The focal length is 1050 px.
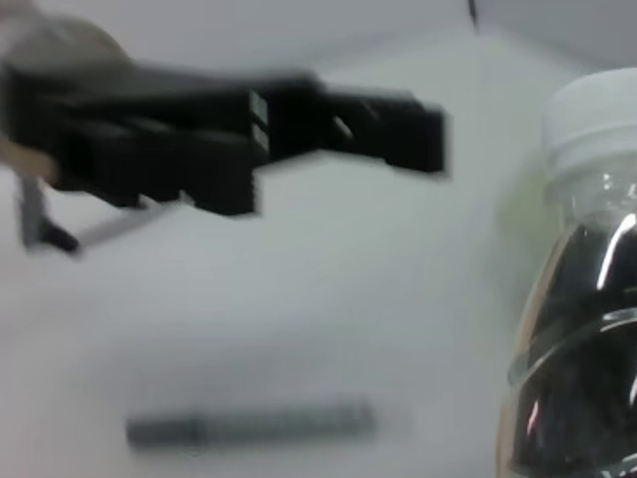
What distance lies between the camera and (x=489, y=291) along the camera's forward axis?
22.66 inches

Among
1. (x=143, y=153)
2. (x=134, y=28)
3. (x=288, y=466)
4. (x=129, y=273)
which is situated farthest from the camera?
(x=134, y=28)

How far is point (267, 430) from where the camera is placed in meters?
0.487

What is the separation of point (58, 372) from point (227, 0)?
1.389ft

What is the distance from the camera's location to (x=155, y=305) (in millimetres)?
619

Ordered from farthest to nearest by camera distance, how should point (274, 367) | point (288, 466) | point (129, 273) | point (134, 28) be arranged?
point (134, 28), point (129, 273), point (274, 367), point (288, 466)

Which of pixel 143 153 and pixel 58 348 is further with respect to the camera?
pixel 58 348

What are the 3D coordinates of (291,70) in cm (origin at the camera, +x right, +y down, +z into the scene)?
(-2.4, -15.0, 93.4)

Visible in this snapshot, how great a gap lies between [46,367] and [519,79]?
0.459 meters

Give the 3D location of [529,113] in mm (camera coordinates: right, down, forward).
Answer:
(161, -95, 788)

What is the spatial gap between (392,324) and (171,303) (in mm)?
135

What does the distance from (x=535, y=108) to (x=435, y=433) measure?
38.8cm

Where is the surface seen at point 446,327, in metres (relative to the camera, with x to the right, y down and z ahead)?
(0.067, 0.047, 0.551)

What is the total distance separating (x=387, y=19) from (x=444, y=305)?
0.445m

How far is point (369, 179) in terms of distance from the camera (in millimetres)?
726

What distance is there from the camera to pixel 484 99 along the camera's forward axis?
82.6cm

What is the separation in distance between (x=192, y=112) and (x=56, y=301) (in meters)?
0.356

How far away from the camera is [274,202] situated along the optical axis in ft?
2.353

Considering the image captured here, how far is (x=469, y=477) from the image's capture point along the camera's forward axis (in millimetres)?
446

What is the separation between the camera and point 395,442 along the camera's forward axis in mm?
474

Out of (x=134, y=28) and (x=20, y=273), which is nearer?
(x=20, y=273)

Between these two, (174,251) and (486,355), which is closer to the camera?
(486,355)

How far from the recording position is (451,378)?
0.512 m
